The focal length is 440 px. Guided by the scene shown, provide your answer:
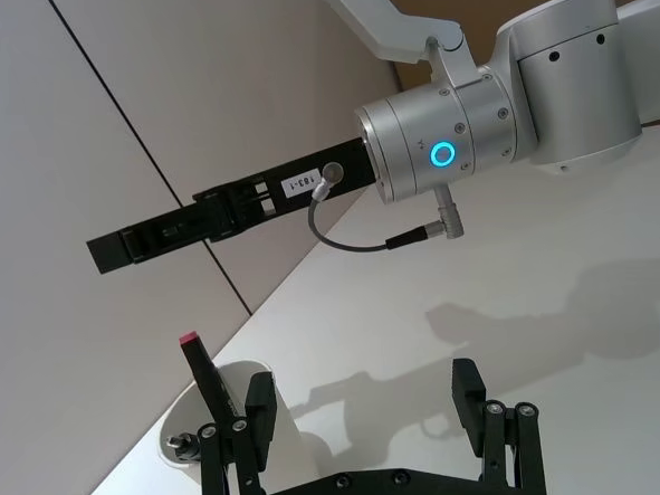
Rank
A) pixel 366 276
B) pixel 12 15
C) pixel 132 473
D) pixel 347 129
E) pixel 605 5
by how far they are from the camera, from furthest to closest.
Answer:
pixel 347 129 > pixel 366 276 > pixel 132 473 > pixel 12 15 > pixel 605 5

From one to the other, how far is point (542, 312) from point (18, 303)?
474 mm

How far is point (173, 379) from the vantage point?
50.8cm

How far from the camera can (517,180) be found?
2.109 ft

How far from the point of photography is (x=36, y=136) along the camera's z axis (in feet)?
1.33

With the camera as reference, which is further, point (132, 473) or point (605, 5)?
point (132, 473)

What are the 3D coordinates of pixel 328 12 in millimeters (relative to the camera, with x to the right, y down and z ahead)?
(-2, -382, 701)

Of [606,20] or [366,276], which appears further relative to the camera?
[366,276]

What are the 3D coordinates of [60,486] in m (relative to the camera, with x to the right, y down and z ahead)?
(-0.251, 0.223, 0.421)

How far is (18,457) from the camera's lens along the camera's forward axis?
1.301ft

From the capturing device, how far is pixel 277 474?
0.947 feet

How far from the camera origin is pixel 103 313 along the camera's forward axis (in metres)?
0.45

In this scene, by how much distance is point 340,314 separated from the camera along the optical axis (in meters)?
0.51

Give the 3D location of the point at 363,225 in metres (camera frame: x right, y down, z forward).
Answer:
(0.052, -0.035, 0.684)

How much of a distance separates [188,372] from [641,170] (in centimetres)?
61.7

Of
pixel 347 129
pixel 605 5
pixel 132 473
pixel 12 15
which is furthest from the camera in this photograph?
pixel 347 129

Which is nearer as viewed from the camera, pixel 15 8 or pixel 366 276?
pixel 15 8

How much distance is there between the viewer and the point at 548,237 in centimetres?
49.6

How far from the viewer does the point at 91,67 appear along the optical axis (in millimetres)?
439

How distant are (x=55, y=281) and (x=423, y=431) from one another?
35.8 cm

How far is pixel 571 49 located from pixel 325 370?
0.34m

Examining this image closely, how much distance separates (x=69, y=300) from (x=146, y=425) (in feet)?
0.53

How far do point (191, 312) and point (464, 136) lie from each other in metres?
0.40
